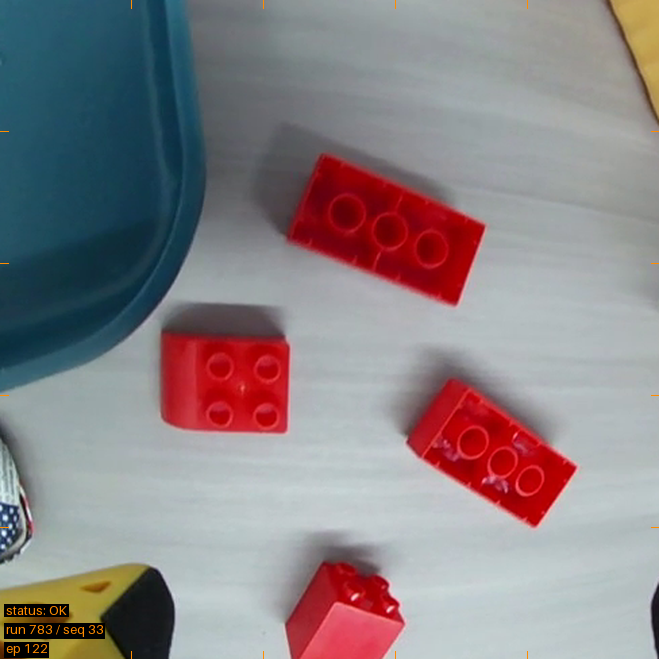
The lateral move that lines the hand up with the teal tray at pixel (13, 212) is 15 cm to the left.
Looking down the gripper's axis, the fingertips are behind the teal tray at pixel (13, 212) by 12 cm.
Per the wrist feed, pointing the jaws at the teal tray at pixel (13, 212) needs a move up.
